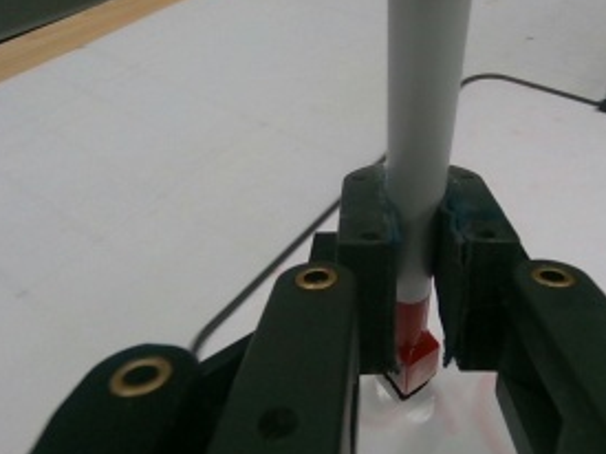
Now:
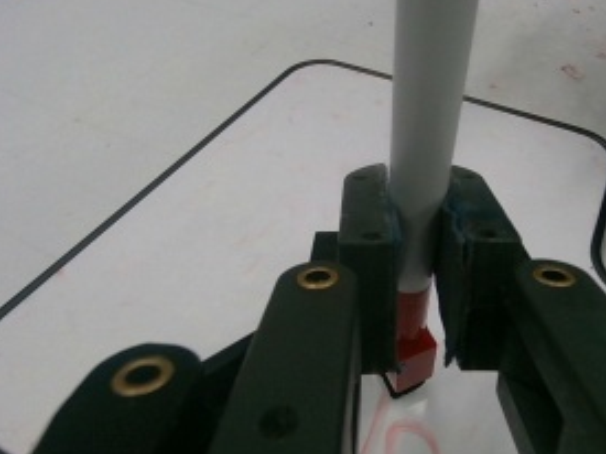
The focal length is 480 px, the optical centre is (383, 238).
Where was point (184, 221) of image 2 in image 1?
hidden
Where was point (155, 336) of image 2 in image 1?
hidden
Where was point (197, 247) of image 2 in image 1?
hidden
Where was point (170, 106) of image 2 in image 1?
[348, 115]
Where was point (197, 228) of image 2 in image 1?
hidden
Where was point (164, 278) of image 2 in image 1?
hidden
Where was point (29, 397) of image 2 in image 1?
hidden
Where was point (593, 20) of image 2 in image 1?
out of view
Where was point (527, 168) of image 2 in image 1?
out of view
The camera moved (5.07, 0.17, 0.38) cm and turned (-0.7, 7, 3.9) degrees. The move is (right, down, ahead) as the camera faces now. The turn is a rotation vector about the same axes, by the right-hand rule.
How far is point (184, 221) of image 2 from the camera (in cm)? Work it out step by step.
In image 1: hidden, so can't triangulate
Depth by eye ~ 17.1 cm
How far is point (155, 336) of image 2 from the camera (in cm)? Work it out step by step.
In image 1: hidden, so can't triangulate
Depth by eye ~ 14.1 cm
